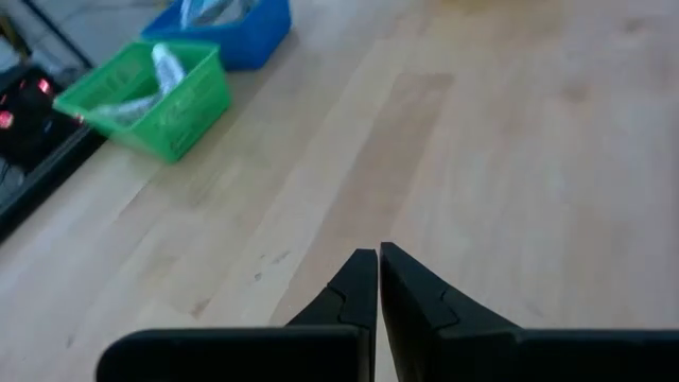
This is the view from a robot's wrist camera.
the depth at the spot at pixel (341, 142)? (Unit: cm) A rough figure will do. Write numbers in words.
Twenty-eight centimetres.

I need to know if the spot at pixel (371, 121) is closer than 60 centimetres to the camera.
Yep.

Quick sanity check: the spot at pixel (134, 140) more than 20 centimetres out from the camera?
Yep.

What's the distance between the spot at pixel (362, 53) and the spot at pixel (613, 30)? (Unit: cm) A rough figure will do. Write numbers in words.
Twenty-one centimetres.

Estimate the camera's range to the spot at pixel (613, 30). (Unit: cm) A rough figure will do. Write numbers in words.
Twenty-seven centimetres.

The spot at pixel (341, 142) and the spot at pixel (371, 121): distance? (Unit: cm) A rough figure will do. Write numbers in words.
Three centimetres.

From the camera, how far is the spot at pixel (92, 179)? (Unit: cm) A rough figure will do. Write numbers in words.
Thirty-five centimetres.

